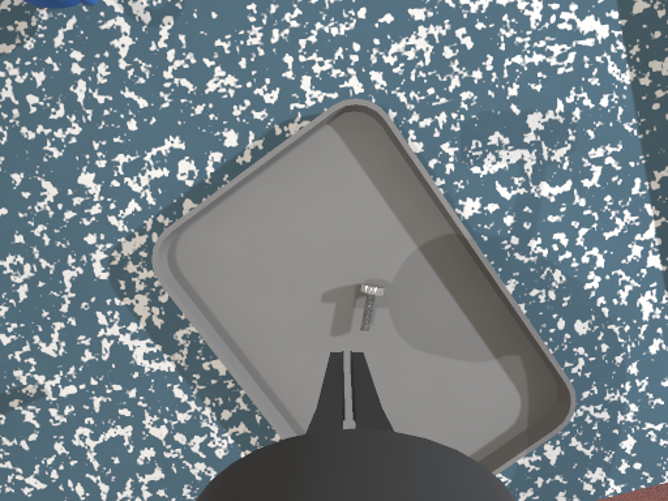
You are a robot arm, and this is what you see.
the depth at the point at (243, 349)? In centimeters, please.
22.3 centimeters.

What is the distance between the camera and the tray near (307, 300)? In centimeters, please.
22.1 centimeters.

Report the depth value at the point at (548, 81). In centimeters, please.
21.6 centimeters.

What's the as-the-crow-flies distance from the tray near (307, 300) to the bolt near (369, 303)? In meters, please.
0.041 meters.

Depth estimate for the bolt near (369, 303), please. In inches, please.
8.3 inches.

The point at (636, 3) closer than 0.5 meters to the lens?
Yes.

